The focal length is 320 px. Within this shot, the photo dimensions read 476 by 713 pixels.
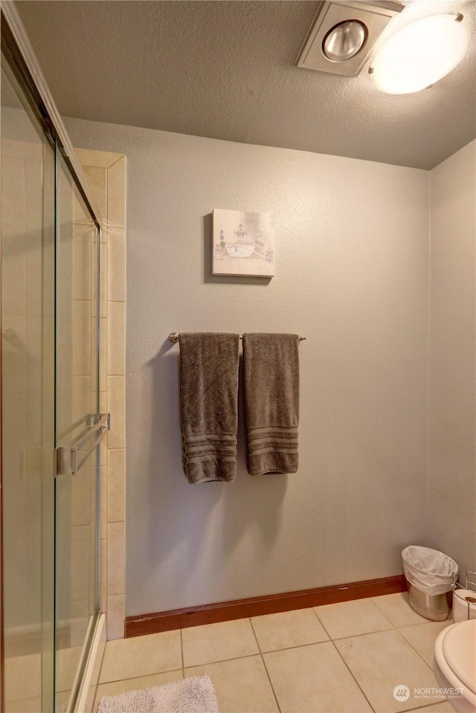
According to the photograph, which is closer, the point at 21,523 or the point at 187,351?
the point at 21,523

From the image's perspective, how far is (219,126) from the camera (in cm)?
135

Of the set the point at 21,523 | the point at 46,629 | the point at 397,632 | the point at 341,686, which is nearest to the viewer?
the point at 21,523

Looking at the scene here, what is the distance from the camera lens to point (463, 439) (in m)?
1.51

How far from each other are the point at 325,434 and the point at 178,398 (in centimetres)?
74

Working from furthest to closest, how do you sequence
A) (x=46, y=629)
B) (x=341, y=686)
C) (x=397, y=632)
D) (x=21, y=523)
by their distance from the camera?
1. (x=397, y=632)
2. (x=341, y=686)
3. (x=46, y=629)
4. (x=21, y=523)

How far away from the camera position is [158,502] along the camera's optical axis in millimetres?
1399

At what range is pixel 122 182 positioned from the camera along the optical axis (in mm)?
1346

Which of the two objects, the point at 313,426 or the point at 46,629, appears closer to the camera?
the point at 46,629

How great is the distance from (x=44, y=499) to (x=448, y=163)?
2144 millimetres

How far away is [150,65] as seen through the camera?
3.51ft

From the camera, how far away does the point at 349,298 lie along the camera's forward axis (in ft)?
5.21

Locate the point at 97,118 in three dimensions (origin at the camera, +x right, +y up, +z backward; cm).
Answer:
(-57, 98, -131)

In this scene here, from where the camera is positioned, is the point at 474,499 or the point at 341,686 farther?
the point at 474,499

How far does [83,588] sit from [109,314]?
3.33 ft

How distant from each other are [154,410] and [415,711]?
1415 mm

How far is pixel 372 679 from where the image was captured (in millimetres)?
1194

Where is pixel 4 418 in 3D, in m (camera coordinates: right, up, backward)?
(-0.43, -0.11, -0.58)

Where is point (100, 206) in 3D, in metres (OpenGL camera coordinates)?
(-0.58, 0.63, -1.33)

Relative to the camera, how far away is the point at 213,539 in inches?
57.2

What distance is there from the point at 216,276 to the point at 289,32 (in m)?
0.82

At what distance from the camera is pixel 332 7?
88 cm

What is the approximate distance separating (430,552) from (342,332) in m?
1.20
